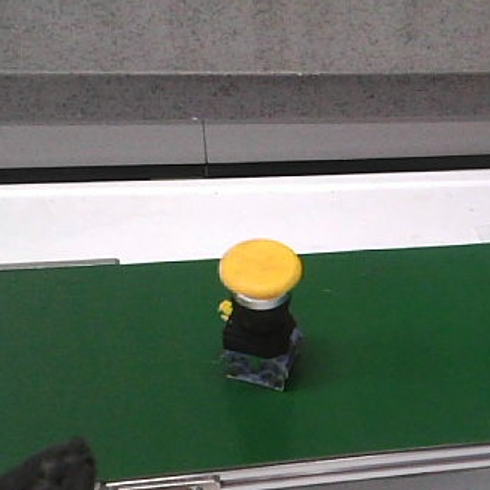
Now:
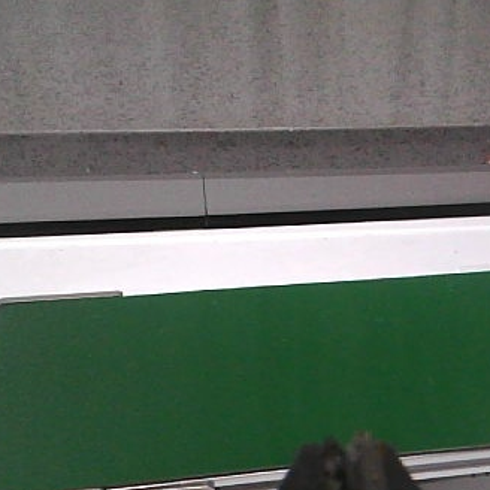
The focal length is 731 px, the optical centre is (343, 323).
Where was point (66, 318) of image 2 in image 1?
[59, 288]
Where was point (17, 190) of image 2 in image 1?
[3, 134]
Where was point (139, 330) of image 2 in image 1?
[138, 303]
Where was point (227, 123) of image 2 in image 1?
[230, 64]
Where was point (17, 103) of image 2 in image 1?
[0, 38]
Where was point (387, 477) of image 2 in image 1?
on the gripper
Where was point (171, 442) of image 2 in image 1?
[173, 431]
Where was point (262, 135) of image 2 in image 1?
[268, 79]
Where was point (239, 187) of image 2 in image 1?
[242, 134]
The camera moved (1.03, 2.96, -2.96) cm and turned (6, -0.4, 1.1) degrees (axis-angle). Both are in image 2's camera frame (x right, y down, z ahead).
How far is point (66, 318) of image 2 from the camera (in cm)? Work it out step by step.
In image 1: (59, 288)
Lens distortion: small
With the camera's turn undone = (59, 288) rotated by (-6, 0.4, -1.1) degrees = (65, 370)
Shift in y = 370 − 318 = 52 px
Pixels from centre = 370 − 323 = 47 px
Depth = (focal length × move down − pixels from centre × move ahead) / shift = (731 × 2.96 − 47 × (-2.96)) / 52 = (2163.76 − (-139.12)) / 52 = 2302.88 / 52 = 44.3 cm
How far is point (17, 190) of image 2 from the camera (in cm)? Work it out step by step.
In image 1: (3, 134)
Lens distortion: small
With the camera's turn undone = (3, 134) rotated by (-6, 0.4, -1.1) degrees = (13, 221)
Shift in y = 221 − 190 = 31 px
Pixels from centre = 221 − 323 = -102 px
Depth = (focal length × move down − pixels from centre × move ahead) / shift = (731 × 2.96 − (-102) × (-2.96)) / 31 = (2163.76 − 301.92) / 31 = 1861.84 / 31 = 60.1 cm
